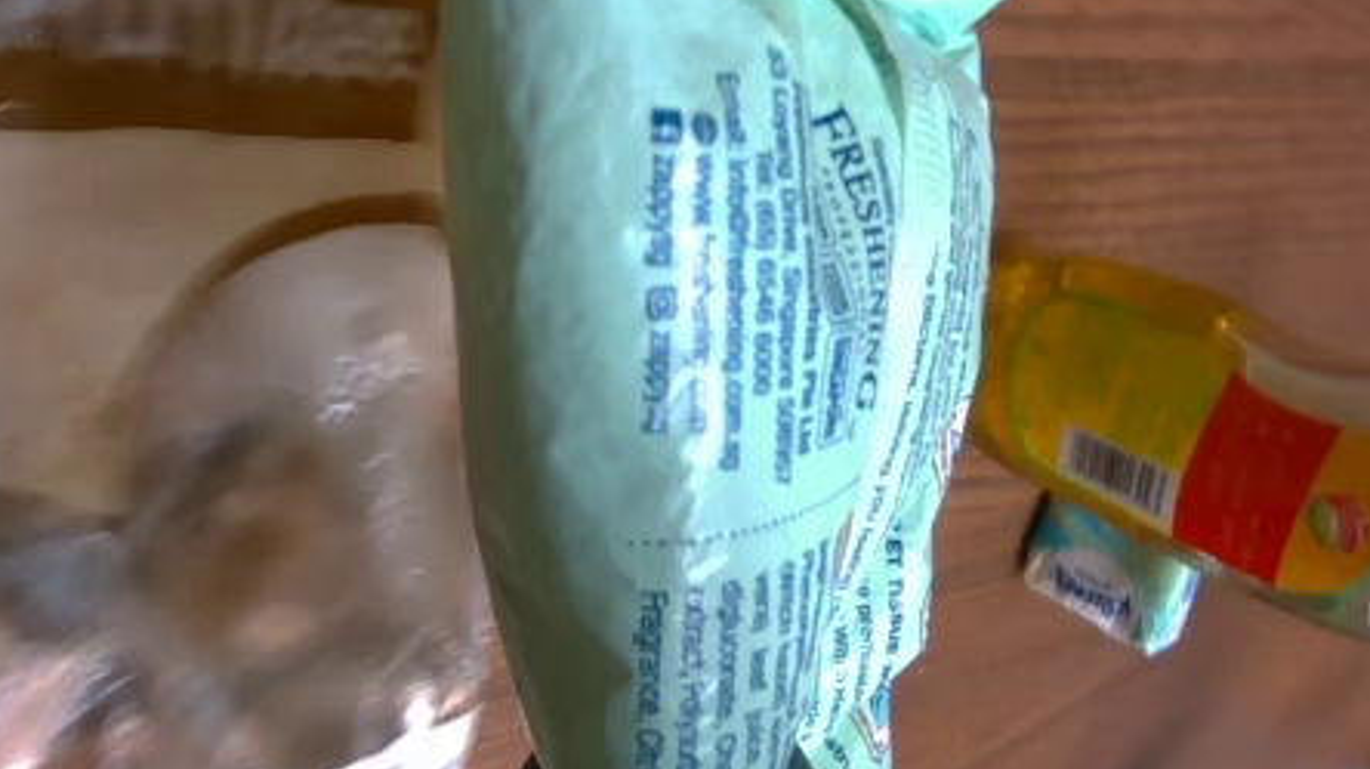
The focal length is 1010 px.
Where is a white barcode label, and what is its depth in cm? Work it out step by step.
Location: (1096, 461)
Opposite edges: (1061, 447), (1173, 499)
Size in pixels = sqrt((1173 - 1061)**2 + (499 - 447)**2) = 123 px
Real size ~ 2.9 cm
Distance from the camera = focal length * real size / size in pixels = 1010 * 2.9 / 123 = 23.8 cm
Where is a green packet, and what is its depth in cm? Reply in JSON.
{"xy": [720, 140], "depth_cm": 6.0}
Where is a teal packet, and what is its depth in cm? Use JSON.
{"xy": [1124, 585], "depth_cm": 33.3}
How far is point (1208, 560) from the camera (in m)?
0.24
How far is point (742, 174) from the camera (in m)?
0.06
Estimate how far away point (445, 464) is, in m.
0.17
